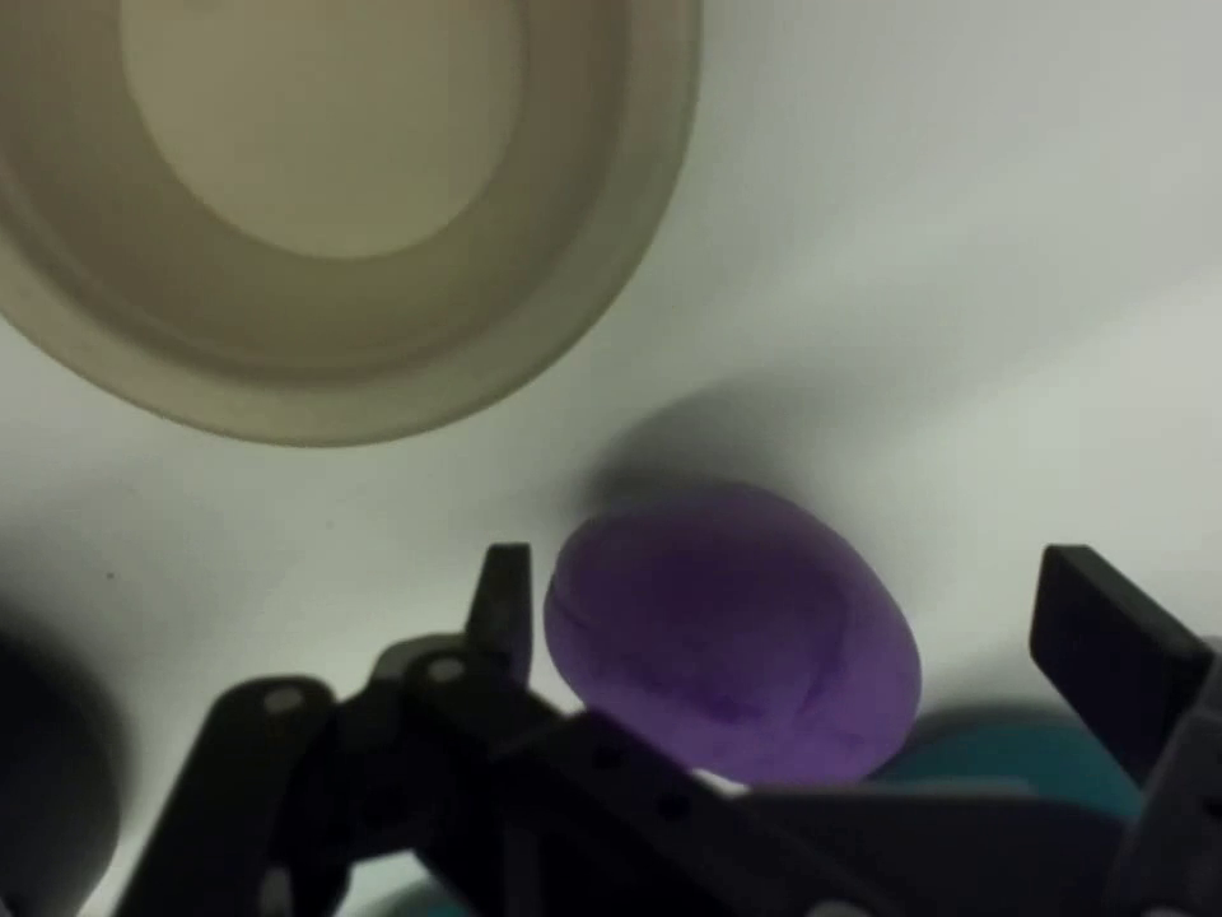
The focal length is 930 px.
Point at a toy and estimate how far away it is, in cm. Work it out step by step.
Position in the image: (731, 636)
Opposite edges: (574, 531), (903, 738)
Apparent size = sqrt((903 - 574)^2 + (738 - 531)^2) = 389 px
Real size: about 8.1 cm
Distance from the camera = focal length * real size / apparent size = 930 * 8.1 / 389 = 19.4 cm
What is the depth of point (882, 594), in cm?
20.3
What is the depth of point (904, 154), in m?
0.208
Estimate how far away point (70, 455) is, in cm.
23.7
